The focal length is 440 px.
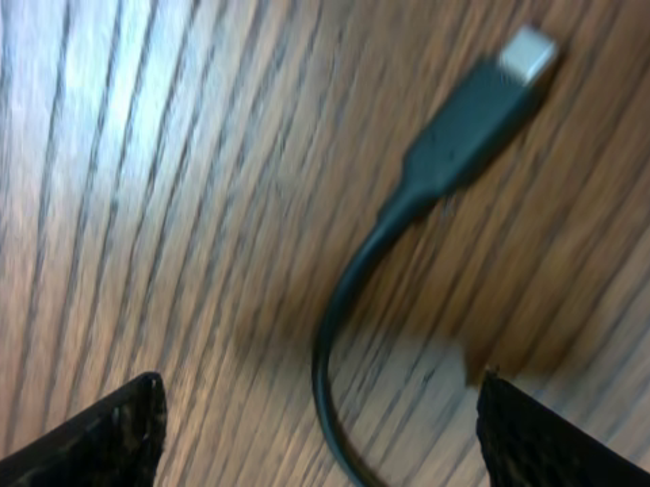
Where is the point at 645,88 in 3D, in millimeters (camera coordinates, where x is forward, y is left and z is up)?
(77, -57, 28)

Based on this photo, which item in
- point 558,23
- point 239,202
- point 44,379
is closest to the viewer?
point 558,23

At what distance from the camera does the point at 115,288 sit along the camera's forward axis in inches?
4.36

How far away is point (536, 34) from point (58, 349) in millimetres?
137

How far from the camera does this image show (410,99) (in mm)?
84

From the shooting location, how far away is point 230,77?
8.7 centimetres

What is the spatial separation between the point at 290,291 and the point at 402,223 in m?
0.031

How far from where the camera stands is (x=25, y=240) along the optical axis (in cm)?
11.0

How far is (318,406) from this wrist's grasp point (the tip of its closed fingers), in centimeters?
1.9

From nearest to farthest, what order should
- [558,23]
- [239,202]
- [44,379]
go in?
[558,23] < [239,202] < [44,379]

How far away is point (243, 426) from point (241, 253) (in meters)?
0.052

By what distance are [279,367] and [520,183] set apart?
71 mm

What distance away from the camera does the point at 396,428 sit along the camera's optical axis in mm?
113

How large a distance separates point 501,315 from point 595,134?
4.1 cm

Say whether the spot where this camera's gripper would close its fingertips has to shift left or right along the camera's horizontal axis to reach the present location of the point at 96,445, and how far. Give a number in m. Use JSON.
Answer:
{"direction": "left", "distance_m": 0.036}

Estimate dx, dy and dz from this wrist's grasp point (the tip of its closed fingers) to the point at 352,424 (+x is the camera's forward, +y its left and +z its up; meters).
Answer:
(0.019, -0.008, -0.013)

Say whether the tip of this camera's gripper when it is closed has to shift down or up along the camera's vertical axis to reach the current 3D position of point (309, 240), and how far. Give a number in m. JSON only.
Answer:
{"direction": "up", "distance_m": 0.035}

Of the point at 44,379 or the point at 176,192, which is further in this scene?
the point at 44,379

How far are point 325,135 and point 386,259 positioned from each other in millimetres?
29

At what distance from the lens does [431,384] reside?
10.6 centimetres

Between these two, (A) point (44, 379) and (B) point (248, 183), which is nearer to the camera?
(B) point (248, 183)

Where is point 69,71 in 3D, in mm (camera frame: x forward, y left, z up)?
(92, 54, 36)

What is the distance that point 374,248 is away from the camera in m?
0.094

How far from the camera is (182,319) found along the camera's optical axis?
0.111 meters

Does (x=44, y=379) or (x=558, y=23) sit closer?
(x=558, y=23)

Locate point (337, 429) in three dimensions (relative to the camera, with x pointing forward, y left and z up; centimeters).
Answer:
(11.6, -0.3, -4.9)

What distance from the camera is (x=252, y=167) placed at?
93mm
